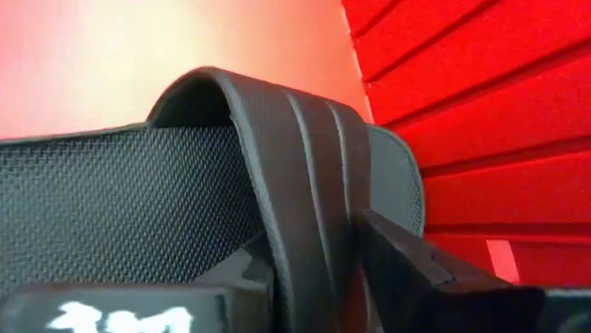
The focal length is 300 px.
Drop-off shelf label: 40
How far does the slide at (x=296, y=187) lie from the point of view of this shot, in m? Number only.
0.079
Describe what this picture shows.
A close-up view shows a black slide-style sandal with a textured footbed and a wide strap, next to a bright red ridged surface, with parts of a dark gripper at the bottom edge.
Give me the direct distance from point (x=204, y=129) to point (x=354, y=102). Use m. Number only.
0.120
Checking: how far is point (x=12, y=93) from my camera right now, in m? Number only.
0.120
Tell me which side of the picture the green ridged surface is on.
The ridged surface is on the right side, but it is red, not green.
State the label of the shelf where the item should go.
The item should go on the shelf labeled 40.
